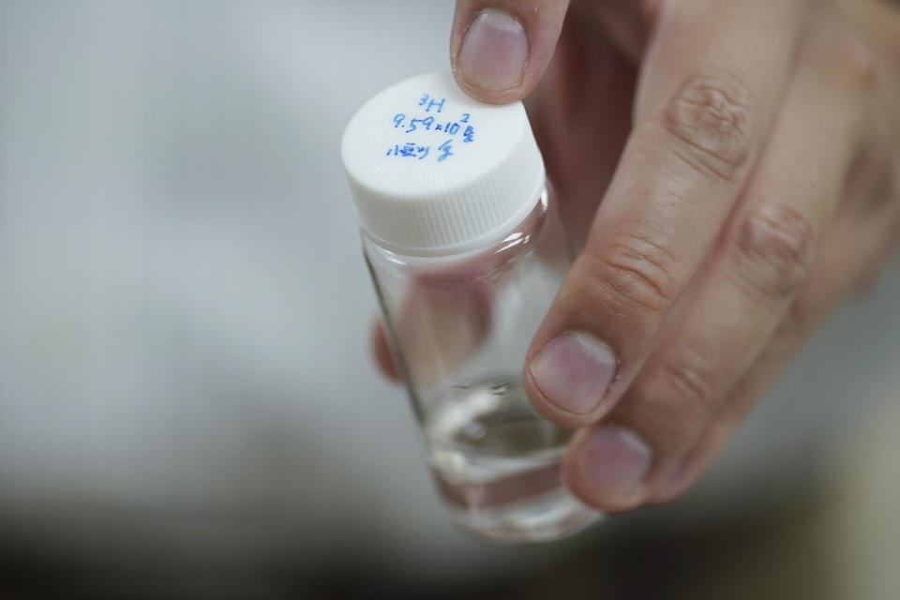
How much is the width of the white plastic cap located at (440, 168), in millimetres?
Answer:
22 millimetres.
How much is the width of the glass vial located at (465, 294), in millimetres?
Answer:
23 millimetres.
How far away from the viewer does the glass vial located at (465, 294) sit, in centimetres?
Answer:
17.0 centimetres.
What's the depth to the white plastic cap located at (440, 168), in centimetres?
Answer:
14.7 centimetres.
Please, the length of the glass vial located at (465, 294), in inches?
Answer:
2.2 inches.
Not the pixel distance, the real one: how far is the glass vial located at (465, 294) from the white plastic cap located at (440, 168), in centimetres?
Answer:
2.7 centimetres.
